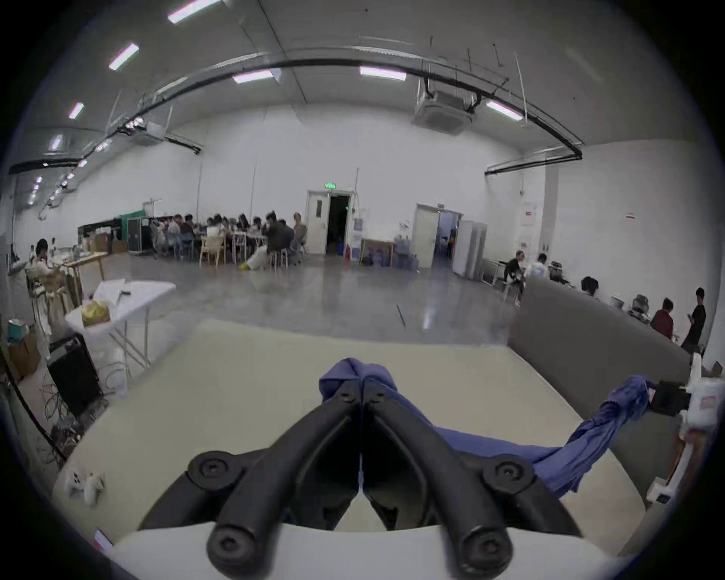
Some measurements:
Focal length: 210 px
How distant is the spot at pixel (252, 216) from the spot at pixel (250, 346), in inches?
approximately 272.5 in
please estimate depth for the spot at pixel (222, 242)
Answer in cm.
approximately 438.5 cm
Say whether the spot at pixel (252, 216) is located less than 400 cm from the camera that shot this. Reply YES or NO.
NO
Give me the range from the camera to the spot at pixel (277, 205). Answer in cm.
approximately 639.7 cm
